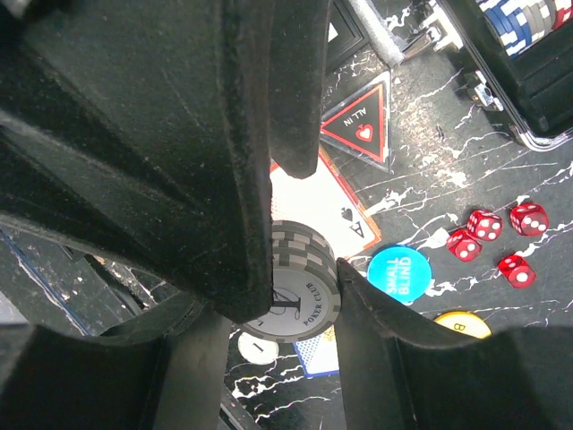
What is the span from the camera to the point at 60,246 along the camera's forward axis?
34.2 cm

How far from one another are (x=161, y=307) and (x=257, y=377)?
0.292 meters

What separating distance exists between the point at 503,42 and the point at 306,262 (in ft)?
0.562

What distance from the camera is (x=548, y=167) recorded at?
24.1 centimetres

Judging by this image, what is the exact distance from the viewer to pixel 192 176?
64 mm

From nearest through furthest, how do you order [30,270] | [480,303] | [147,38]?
[147,38]
[480,303]
[30,270]

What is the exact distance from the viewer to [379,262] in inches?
11.05

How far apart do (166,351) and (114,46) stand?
0.050m

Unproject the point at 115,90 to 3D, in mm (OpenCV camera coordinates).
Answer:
(-26, -19, 52)

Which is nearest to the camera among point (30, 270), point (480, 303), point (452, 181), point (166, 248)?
point (166, 248)

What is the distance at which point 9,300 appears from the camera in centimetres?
38.4

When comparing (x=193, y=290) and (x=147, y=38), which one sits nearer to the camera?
(x=147, y=38)

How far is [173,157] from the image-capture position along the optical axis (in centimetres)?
6.1

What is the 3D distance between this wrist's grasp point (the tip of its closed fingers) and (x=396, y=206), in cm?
15.1

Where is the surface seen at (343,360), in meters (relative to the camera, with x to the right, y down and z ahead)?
(0.019, 0.048, 0.119)

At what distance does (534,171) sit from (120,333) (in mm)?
276

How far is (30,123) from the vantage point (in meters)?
0.053

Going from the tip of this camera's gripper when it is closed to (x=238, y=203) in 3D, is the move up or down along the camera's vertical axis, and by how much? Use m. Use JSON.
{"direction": "up", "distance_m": 0.023}

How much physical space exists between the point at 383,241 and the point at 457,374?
0.240m

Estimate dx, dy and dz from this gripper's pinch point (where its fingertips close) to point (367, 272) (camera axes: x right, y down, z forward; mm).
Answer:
(67, 24, 137)

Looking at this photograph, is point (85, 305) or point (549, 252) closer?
point (549, 252)

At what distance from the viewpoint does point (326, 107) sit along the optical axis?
0.841ft

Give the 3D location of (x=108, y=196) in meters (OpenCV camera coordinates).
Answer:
(-0.034, -0.004, 0.066)

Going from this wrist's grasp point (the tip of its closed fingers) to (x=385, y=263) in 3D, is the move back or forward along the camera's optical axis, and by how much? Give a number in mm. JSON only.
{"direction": "forward", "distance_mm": 131}

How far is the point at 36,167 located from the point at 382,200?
0.239 m

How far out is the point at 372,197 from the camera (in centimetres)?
27.1
